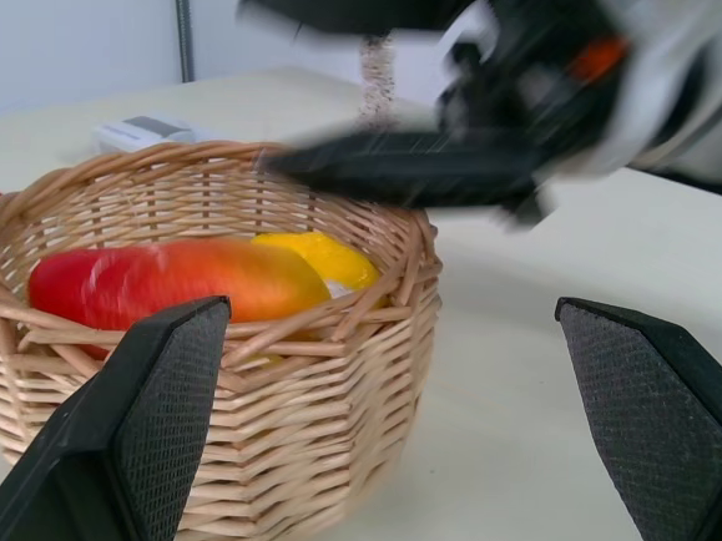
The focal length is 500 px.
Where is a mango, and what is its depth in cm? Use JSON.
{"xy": [181, 284], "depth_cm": 18.6}
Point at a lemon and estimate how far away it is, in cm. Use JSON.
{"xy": [317, 253], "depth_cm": 26.8}
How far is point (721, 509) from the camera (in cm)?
5.9
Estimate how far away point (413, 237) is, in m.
0.200
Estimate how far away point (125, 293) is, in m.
0.181
